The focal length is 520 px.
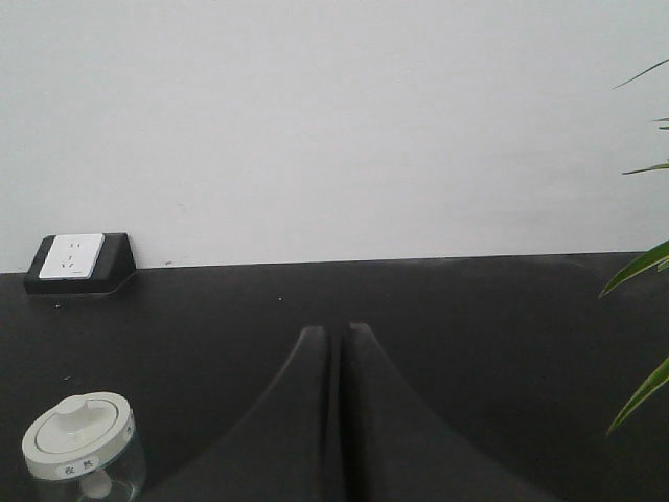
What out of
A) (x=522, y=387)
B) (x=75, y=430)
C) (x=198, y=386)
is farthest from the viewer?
(x=198, y=386)

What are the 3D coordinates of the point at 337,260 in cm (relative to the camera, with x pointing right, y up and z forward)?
(-0.2, -4.8, 86.1)

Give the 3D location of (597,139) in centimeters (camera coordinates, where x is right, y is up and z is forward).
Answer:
(38.1, 13.7, 76.4)

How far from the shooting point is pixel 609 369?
1.831ft

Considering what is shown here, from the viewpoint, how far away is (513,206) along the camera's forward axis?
31.84 inches

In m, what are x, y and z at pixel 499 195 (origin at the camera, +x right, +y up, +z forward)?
(0.250, 0.059, 0.803)

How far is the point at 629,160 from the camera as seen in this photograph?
2.539 feet

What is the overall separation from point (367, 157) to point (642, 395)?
1.603 feet

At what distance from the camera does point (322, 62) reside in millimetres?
742

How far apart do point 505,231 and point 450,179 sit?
0.13m

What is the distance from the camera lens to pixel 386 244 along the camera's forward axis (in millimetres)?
848

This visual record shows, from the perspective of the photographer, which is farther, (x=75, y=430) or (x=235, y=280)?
(x=235, y=280)

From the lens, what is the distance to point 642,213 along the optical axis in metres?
0.81

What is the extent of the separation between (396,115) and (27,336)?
1.994ft

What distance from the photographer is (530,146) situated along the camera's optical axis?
77.2cm

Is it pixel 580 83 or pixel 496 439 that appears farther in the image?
pixel 580 83

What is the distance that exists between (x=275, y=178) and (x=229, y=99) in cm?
13.7

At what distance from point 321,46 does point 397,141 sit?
17.7cm

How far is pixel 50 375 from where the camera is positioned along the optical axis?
618 millimetres

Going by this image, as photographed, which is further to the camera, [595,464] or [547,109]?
[547,109]

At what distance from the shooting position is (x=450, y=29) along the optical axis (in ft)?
2.34

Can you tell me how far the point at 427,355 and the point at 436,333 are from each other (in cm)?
4.8

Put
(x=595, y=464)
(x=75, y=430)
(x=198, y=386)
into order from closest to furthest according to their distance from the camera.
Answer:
(x=75, y=430)
(x=595, y=464)
(x=198, y=386)
